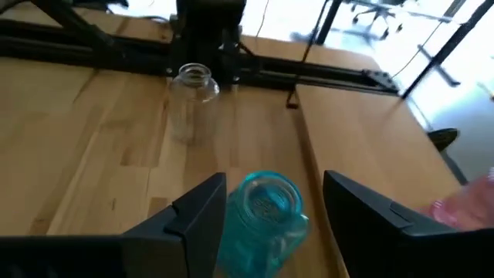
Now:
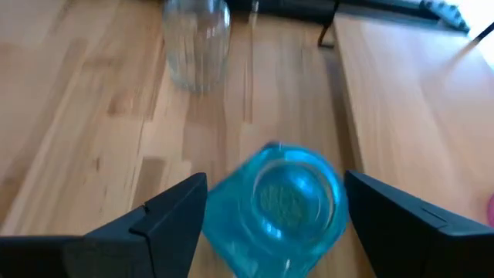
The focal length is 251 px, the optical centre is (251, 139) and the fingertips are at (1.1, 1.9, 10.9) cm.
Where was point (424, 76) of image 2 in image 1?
[367, 126]
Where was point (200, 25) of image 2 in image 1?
[198, 97]
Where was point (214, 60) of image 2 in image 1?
[207, 121]
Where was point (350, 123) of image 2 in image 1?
[313, 163]
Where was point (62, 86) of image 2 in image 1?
[84, 143]
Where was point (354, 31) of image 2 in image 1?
[312, 95]
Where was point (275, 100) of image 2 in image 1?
[255, 149]
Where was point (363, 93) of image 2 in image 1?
[321, 140]
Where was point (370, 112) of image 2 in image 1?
[327, 153]
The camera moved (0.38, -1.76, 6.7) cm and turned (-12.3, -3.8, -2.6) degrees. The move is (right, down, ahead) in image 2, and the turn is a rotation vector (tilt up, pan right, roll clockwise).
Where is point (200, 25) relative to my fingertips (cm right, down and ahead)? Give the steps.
Match in image 1: (198, 97)
Lens distortion: small
Corrected for the turn = (198, 97) rotated by (12.3, 3.8, 2.6) degrees = (216, 37)
Disparity in x = 216 - 200 = 16 px
Pixels from centre = 216 - 251 = -35 px
Depth = (focal length · move right - pixels from centre · move ahead) / disparity = (251 · 0.38 - (-35) · 6.7) / 16 = (95.38 - (-234.5)) / 16 = 329.88 / 16 = 20.6 cm
Right of the camera = (x - centre x) · depth / focal length = (200 - 251) · 20.6 / 251 = -4.2 cm
Down from the camera = (y - centre y) · depth / focal length = (25 - 139) · 20.6 / 251 = -9.4 cm
From the fingertips = (right, down, depth) - fingertips = (-4.2, -9.4, 20.6) - (1.1, 1.9, 10.9) = (-5.3, -11.3, 9.7) cm
Would closing now pinch that exact spot? no
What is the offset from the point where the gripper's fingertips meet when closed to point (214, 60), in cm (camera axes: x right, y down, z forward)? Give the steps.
Match in image 1: (207, 121)
Lens distortion: small
Corrected for the turn = (207, 121) rotated by (12.3, 3.8, 2.6) degrees = (225, 64)
Disparity in x = 225 - 214 = 11 px
Pixels from centre = 225 - 251 = -26 px
Depth = (focal length · move right - pixels from centre · move ahead) / disparity = (251 · 0.38 - (-26) · 6.7) / 11 = (95.38 - (-174.2)) / 11 = 269.58 / 11 = 24.5 cm
Right of the camera = (x - centre x) · depth / focal length = (214 - 251) · 24.5 / 251 = -3.6 cm
Down from the camera = (y - centre y) · depth / focal length = (60 - 139) · 24.5 / 251 = -7.7 cm
From the fingertips = (right, down, depth) - fingertips = (-3.6, -7.7, 24.5) - (1.1, 1.9, 10.9) = (-4.7, -9.6, 13.6) cm
Would closing now pinch that exact spot? no
